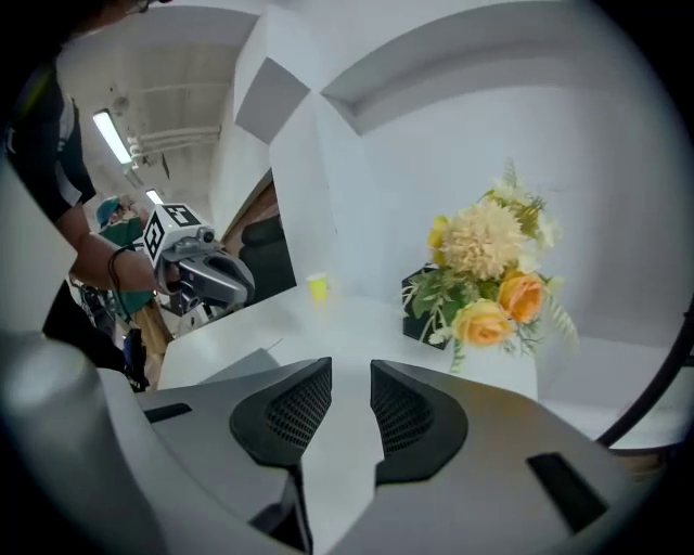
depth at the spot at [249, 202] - 1315 mm
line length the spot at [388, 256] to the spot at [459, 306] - 503 mm
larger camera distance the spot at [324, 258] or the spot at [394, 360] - the spot at [324, 258]
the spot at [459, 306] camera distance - 110 mm
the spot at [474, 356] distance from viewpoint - 219 mm
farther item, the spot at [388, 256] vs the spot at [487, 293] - the spot at [388, 256]
